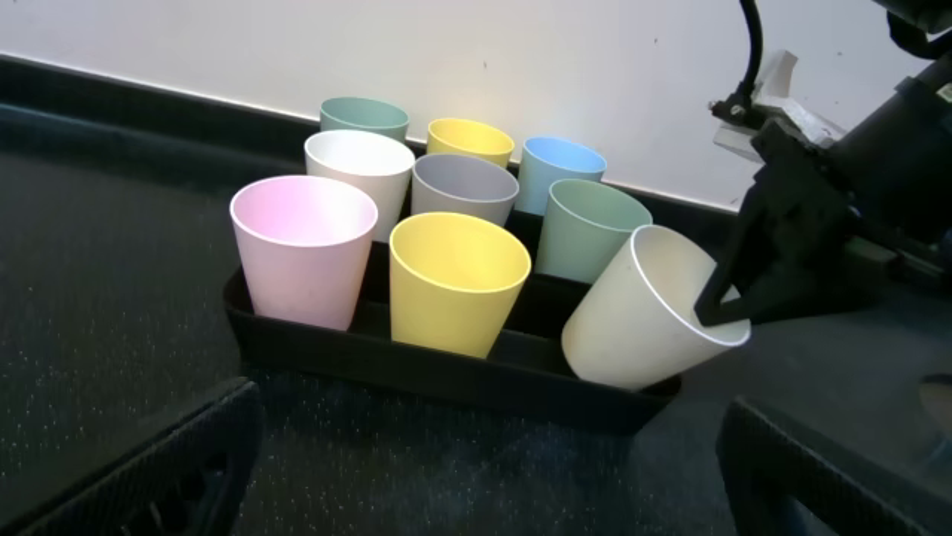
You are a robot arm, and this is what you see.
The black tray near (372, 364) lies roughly 182 mm from the fingertips.
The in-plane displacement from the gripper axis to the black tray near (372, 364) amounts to 62 mm left and 93 mm down.
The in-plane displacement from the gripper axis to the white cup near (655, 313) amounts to 86 mm right and 52 mm down.
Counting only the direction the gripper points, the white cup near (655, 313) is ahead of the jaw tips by 140 mm.
